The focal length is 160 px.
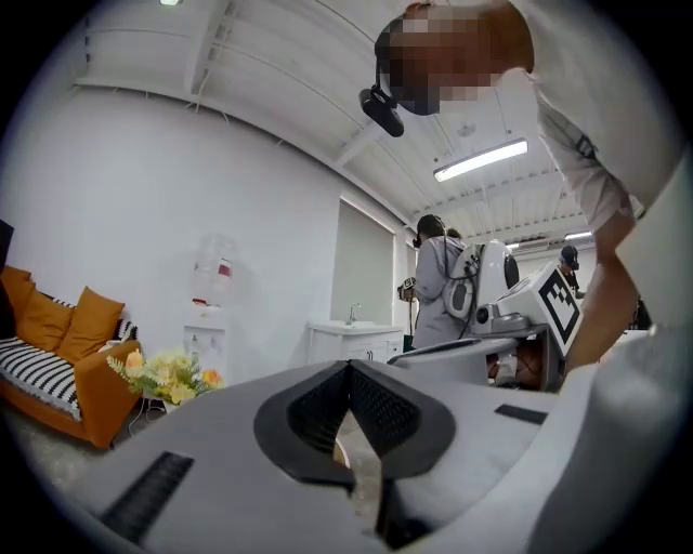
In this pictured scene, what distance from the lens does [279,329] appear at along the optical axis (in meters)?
1.38

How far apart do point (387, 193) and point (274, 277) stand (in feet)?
7.78

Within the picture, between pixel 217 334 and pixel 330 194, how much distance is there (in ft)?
6.59

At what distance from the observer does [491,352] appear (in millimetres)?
92

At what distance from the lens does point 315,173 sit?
1.91m

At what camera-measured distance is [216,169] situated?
110.8 centimetres

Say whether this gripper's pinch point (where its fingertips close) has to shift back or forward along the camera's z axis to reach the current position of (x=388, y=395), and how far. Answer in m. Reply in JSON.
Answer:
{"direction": "back", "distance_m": 0.042}

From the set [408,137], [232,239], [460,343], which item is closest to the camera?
[460,343]

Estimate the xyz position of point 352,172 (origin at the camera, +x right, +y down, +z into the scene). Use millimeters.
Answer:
(80, -1511, 2137)

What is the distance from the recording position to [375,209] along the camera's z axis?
267.6 centimetres

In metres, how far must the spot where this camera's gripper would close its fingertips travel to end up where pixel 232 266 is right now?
1.23

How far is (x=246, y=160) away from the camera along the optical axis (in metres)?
1.31

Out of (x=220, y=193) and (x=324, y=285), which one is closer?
(x=220, y=193)

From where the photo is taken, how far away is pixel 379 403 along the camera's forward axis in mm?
72

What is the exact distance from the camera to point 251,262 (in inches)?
51.17

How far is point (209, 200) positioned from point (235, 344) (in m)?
1.23

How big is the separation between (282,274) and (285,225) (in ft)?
1.66

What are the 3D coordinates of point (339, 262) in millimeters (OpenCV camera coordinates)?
(-97, -180, 2103)

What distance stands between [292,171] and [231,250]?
1.27 m

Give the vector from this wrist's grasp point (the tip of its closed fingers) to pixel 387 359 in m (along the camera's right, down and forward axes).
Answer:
(0.415, 0.830, 1.473)

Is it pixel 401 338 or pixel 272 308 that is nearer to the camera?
pixel 272 308

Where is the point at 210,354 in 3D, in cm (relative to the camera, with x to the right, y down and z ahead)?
(-82.9, 47.7, 76.5)

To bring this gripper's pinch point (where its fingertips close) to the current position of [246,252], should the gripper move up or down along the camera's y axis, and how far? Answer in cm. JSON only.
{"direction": "up", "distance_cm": 25.8}

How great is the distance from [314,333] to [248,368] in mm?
663

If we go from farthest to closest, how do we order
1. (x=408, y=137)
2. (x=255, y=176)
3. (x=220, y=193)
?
(x=408, y=137)
(x=255, y=176)
(x=220, y=193)

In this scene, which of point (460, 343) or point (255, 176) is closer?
point (460, 343)

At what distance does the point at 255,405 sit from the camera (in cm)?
5.2
